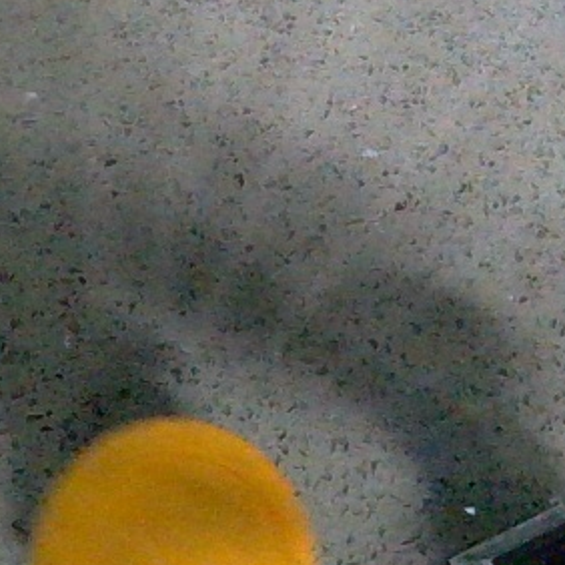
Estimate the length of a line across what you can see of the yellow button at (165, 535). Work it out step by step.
Real size ≈ 3.8 cm
Edge pixels: (33, 535), (311, 535)
Size in pixels = 311 - 33 = 278 px
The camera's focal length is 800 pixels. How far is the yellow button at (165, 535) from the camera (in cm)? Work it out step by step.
Distance = focal length · real size / size in pixels = 800 · 3.8 / 278 = 10.9 cm
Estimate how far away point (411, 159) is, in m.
0.220
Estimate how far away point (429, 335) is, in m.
0.196
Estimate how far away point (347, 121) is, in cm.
22.4
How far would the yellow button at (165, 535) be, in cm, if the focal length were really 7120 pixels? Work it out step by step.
Distance = focal length · real size / size in pixels = 7120 · 3.8 / 278 = 97.3 cm
